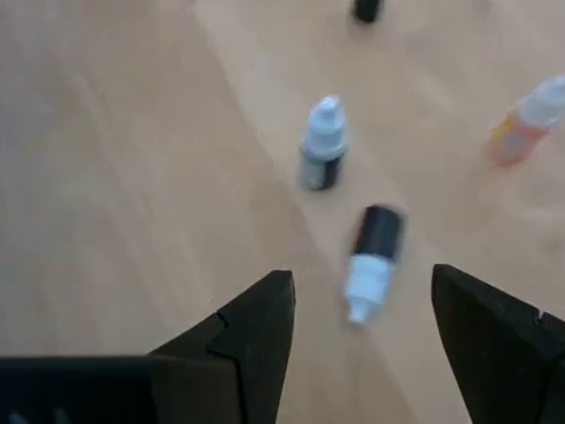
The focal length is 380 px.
[request] How long is a straight line from the fingertips to the toppled bottle seen at [370, 262]? Tell me briefly.
[reply] Something like 0.040 meters.
[request] Teleop check: in the wrist view, should I jog up or down to line up with the orange bottle seen at [525, 118], and how far? Tell me briefly.
[reply] Should be 0.036 meters up.
[request] How far forward of the tool tip is the upright black-and-white bottle seen at [325, 144], along the tool axis? Tell me briefly.
[reply] About 0.058 meters, forward only.
[request] can u tell if the orange bottle seen at [525, 118] is left or right of gripper
Tell me briefly.
[reply] Right, I think.
[request] With respect to the gripper, is the upright black-and-white bottle seen at [325, 144] located on the left or on the right? Tell me briefly.
[reply] The upright black-and-white bottle seen at [325, 144]? left.
[request] Determine the vertical component, in the gripper camera image, of the upright black-and-white bottle seen at [325, 144]'s offset from the gripper's pointing line. Answer in a sentence.
[reply] Jog 0.028 meters up.
